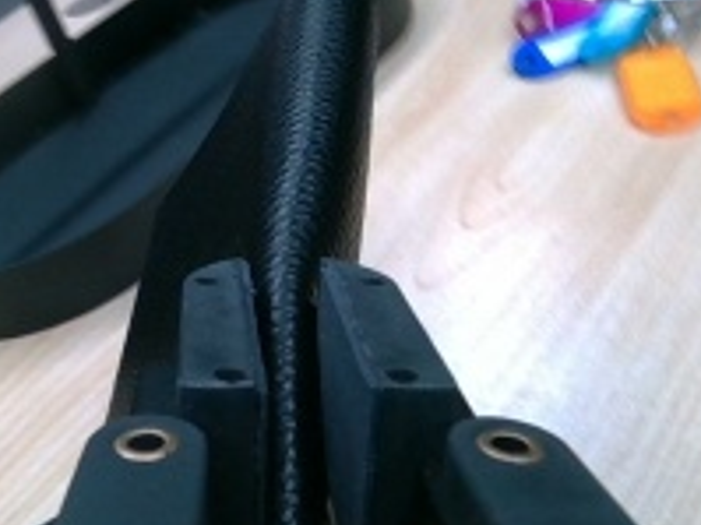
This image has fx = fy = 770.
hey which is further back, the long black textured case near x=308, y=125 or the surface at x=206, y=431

The long black textured case near x=308, y=125 is the more distant one.

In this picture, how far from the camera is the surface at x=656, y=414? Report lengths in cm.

Roughly 19.2 centimetres.

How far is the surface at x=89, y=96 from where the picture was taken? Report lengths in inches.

About 15.2 inches.

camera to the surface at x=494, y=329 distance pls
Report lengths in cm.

Roughly 22.1 centimetres from the viewpoint.

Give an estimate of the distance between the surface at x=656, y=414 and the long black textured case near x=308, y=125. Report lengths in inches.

Close to 4.2 inches.

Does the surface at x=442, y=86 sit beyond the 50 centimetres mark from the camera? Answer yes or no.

no

